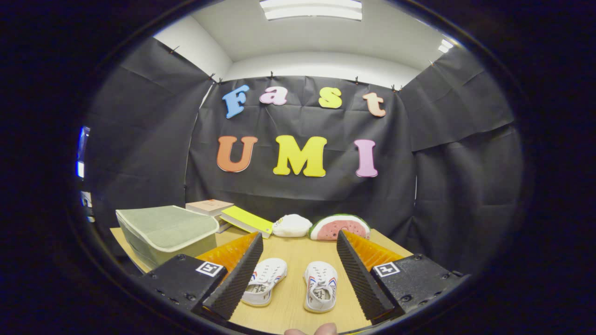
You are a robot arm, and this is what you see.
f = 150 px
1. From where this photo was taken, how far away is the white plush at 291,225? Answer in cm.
65.2
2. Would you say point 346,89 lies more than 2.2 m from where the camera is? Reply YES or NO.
NO.
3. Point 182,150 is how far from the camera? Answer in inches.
36.7
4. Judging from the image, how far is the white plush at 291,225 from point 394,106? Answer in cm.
133.6
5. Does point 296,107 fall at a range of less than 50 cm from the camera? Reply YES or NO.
NO.
